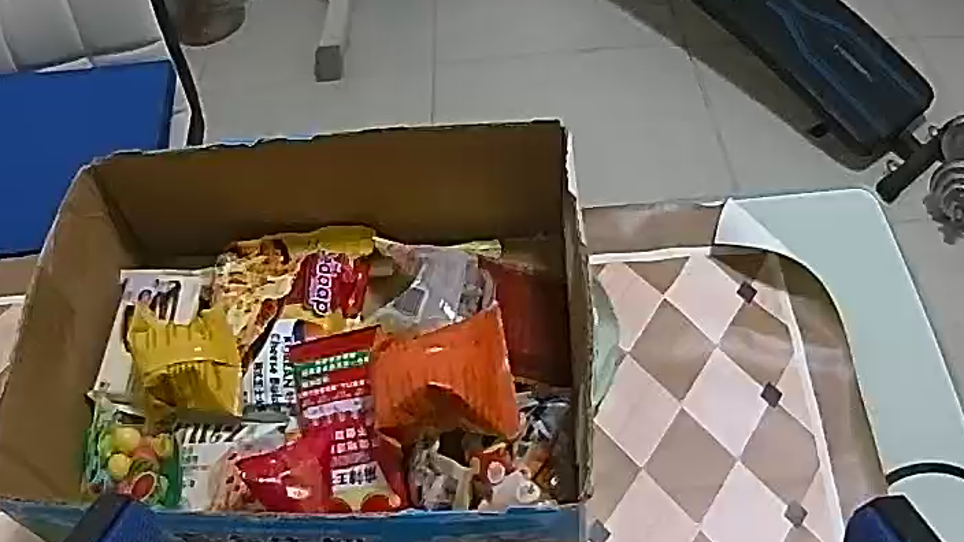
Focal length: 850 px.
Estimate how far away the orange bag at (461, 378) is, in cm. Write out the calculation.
Actual size ≈ 7.6 cm
Endpoints: (372, 392), (512, 371)
Size in pixels = √((512 - 372)² + (392 - 371)²) = 142 px
Distance = focal length × actual size / size in pixels = 850 × 7.6 / 142 = 45.5 cm
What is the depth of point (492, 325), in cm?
47.5
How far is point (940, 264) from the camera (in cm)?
146.8
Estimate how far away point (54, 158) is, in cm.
102.4
